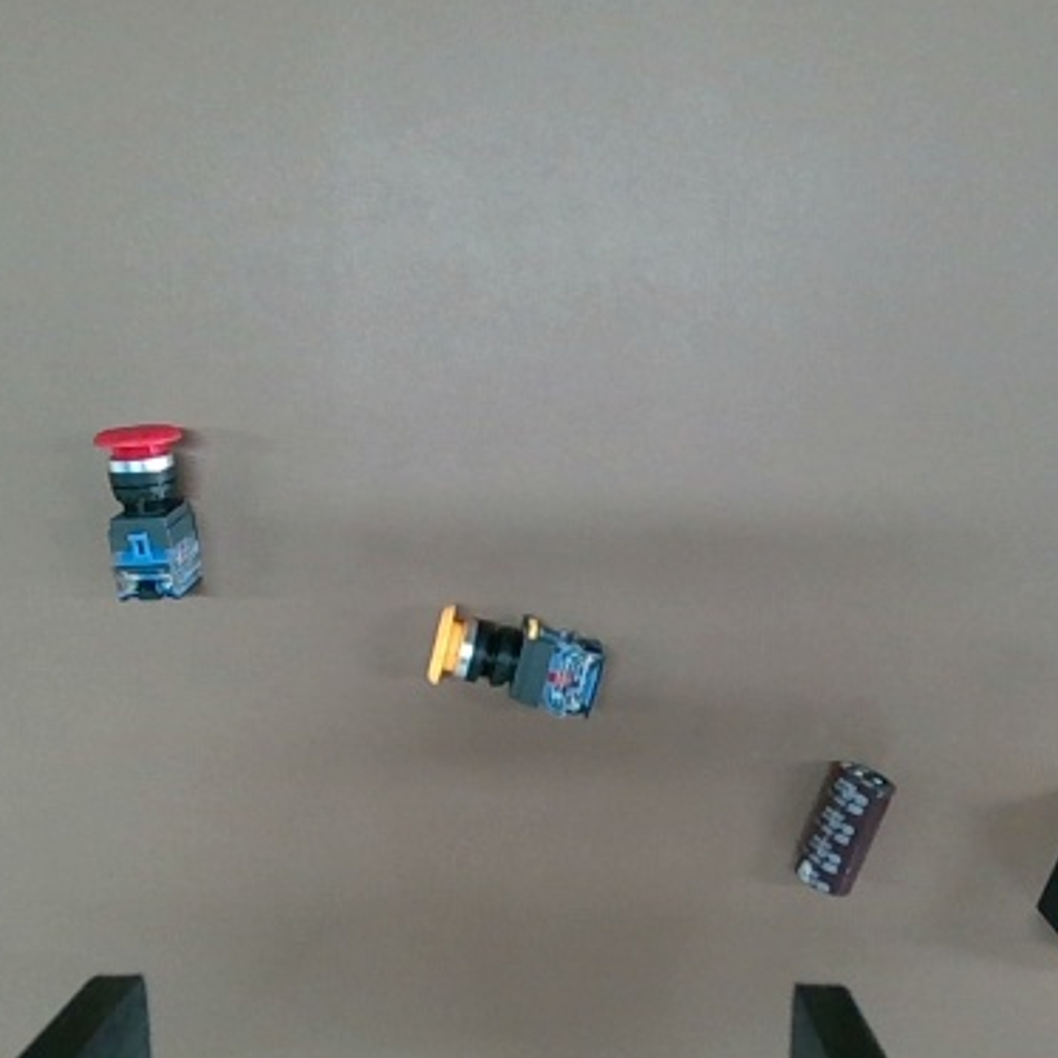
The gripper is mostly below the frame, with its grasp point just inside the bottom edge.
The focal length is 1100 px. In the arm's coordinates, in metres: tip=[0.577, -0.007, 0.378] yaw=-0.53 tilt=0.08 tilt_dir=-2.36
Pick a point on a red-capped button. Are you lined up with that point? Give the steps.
Red-capped button: at (134, 439)
Spot straight below the gripper: (538, 585)
Error right in the image ≈ -0.178 m
Error up in the image ≈ 0.075 m
Image right, in the arm's axes = (cos(yaw), sin(yaw)) = (cos(-0.53), sin(-0.53)) = (0.863, -0.506)
Image up, in the arm's axes = (-sin(yaw), cos(yaw)) = (0.506, 0.863)
Move = error right × image right + error up × image up = -0.178 × (0.863, -0.506) + 0.075 × (0.506, 0.863) = (-0.116, 0.155) m
Goal = tip + move = (0.577, -0.007) + (-0.116, 0.155) = (0.461, 0.148) m
Distance to move = √((-0.116)² + 0.155²) = 0.194 m
Lined up (within 0.02 m)? 0.194 ≥ 0.02, so no
